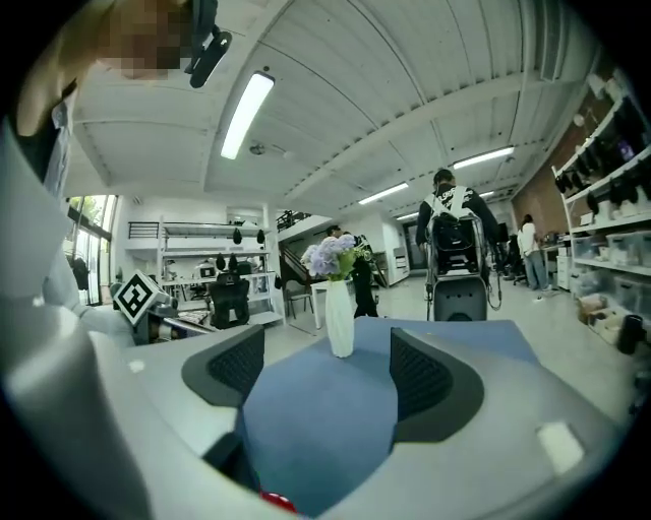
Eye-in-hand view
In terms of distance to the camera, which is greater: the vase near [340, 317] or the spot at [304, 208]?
spot at [304, 208]
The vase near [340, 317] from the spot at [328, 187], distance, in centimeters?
365
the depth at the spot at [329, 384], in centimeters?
27
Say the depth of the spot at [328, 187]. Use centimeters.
357
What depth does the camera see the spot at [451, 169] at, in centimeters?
276
